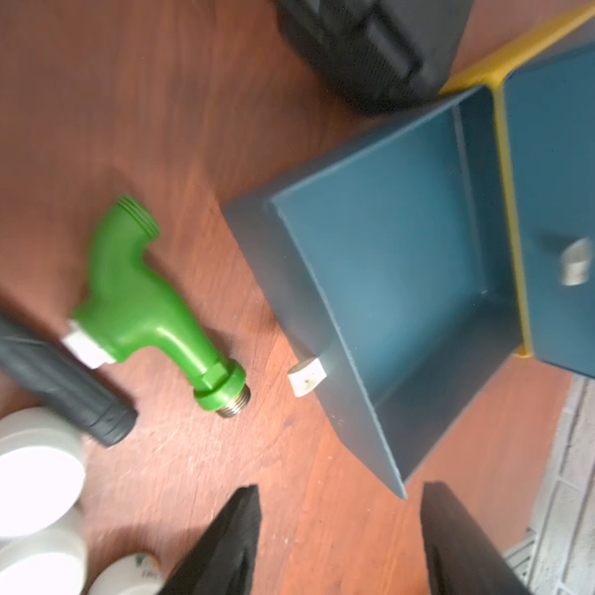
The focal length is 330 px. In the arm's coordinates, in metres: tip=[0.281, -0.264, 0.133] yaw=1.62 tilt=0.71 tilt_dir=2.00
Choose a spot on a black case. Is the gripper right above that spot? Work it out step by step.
Black case: at (379, 48)
Where the gripper would land: (221, 372)
Error right in the image ≈ 0.062 m
Error up in the image ≈ 0.138 m
Image right, in the arm's axes = (cos(yaw), sin(yaw)) = (cos(1.62), sin(1.62)) = (-0.049, 0.999)
Image up, in the arm's axes = (-sin(yaw), cos(yaw)) = (-0.999, -0.049)
Move = error right × image right + error up × image up = 0.062 × (-0.049, 0.999) + 0.138 × (-0.999, -0.049) = (-0.141, 0.055) m
Target = tip + move = (0.281, -0.264) + (-0.141, 0.055) = (0.140, -0.209) m
Distance to move = √((-0.141)² + 0.055²) = 0.151 m
Lined up (within 0.02 m)? 0.151 ≥ 0.02, so no
